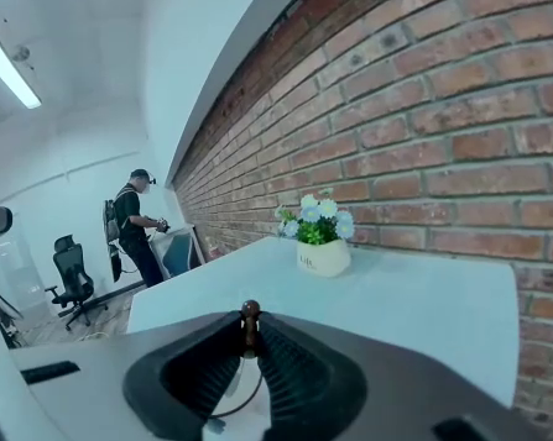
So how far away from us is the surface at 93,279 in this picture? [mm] The depth of the surface at 93,279 is 2030 mm.
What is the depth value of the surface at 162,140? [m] The surface at 162,140 appears at a camera distance of 1.498 m.
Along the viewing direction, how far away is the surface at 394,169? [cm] The surface at 394,169 sits 36.6 cm from the camera.
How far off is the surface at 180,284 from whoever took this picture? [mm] The surface at 180,284 has a depth from the camera of 545 mm.
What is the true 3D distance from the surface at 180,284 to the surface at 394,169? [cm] The vector from the surface at 180,284 to the surface at 394,169 has a length of 67.5 cm.
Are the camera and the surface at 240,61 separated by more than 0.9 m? Nope.
